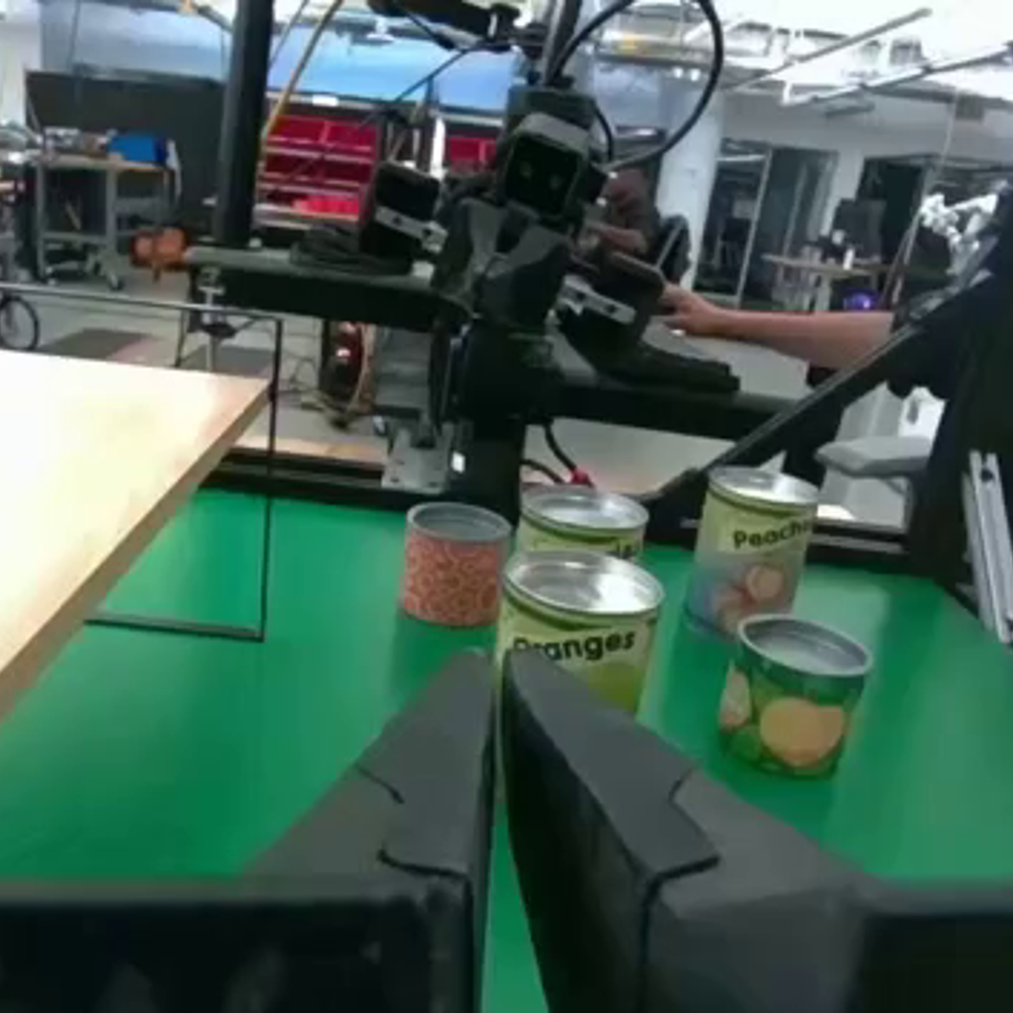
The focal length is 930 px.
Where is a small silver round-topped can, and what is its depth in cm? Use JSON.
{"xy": [581, 517], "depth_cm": 48.0}
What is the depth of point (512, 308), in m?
0.534
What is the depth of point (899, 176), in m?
3.482
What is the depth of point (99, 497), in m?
0.290
